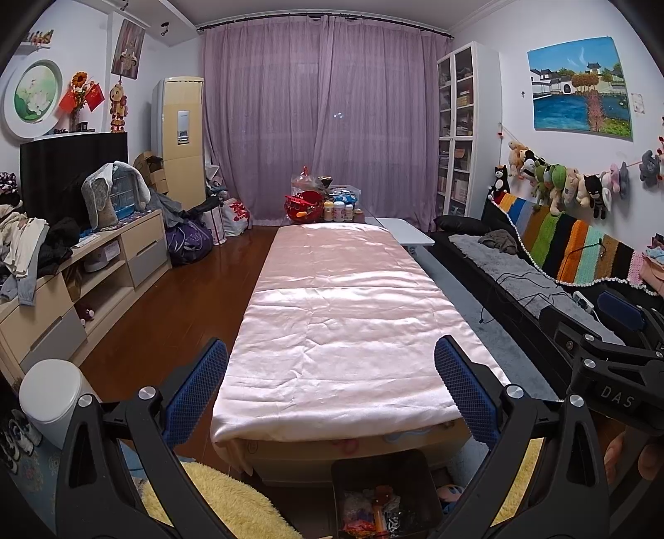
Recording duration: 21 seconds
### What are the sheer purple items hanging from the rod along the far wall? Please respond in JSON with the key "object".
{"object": "curtains"}

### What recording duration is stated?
The stated recording duration is 21 seconds.

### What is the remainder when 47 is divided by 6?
The remainder is 5.

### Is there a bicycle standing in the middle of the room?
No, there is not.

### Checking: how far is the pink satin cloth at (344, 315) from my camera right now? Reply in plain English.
The z-distance from the camera to the pink satin cloth at (344, 315) is 0.59m.

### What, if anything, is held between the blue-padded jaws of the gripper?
The gripper's jaws are not holding anything.

